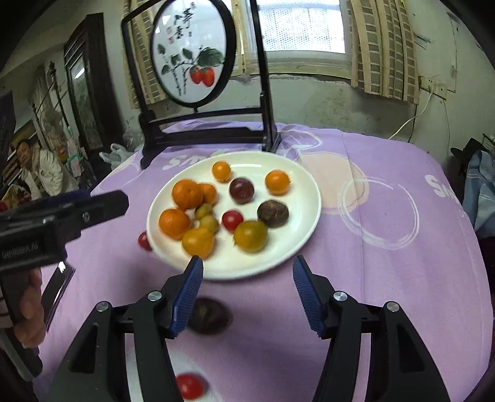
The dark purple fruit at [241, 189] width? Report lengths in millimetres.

36 mm

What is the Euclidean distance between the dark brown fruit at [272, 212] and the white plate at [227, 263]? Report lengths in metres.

0.084 m

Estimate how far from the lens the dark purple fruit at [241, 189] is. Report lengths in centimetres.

27.5 cm

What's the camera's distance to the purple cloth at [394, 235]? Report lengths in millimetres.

207 mm

